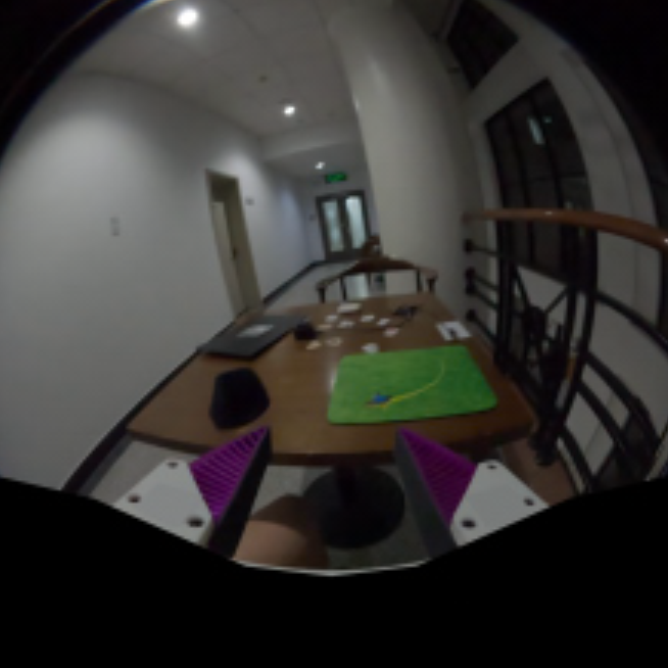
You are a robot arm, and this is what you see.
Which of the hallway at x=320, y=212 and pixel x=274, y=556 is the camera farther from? The hallway at x=320, y=212.
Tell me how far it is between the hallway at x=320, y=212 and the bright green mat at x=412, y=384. Approximately 6979 millimeters.
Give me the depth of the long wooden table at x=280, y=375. Approximately 530 millimeters.
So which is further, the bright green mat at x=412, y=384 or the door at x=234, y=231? The door.
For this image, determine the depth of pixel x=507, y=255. Approximately 1009 millimeters.
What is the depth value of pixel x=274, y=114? Approximately 3052 millimeters.
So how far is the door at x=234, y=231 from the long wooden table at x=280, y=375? Approximately 3693 millimeters.
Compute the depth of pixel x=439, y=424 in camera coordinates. Approximately 330 millimeters.
